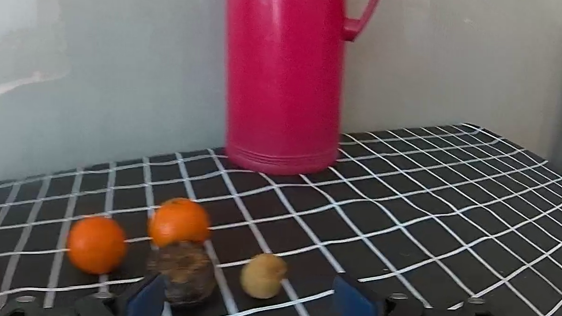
If the right half of the photo were blacked out, could you still see the dark brown wrinkled fruit located at column 186, row 275?
yes
Is it wrong to say the tall pink thermos isn't to the left of the dark brown wrinkled fruit located at column 186, row 275?
no
Which fits the blank to make this true, farther from or closer to: 'the small yellowish fruit located at column 261, row 275 is ___ the camera than the tall pink thermos'?
closer to
